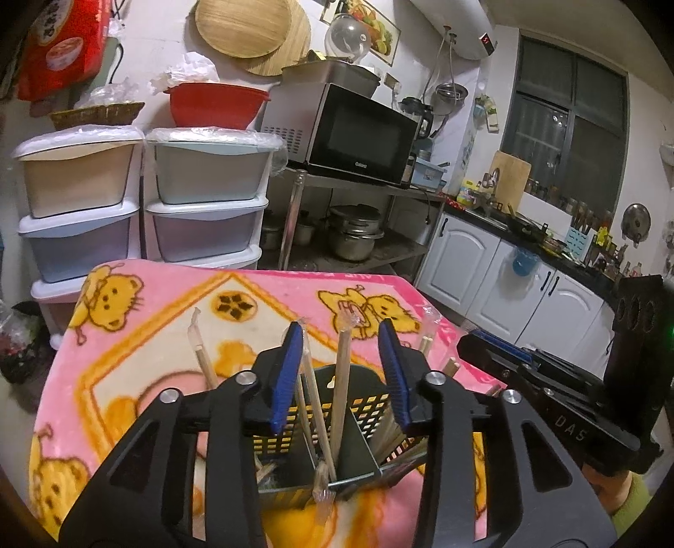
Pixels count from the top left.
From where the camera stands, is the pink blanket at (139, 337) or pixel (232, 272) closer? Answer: pink blanket at (139, 337)
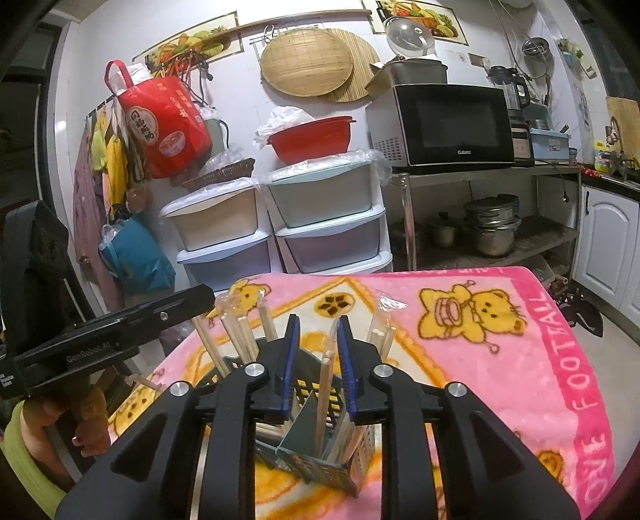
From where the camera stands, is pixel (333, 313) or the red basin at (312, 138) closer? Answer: pixel (333, 313)
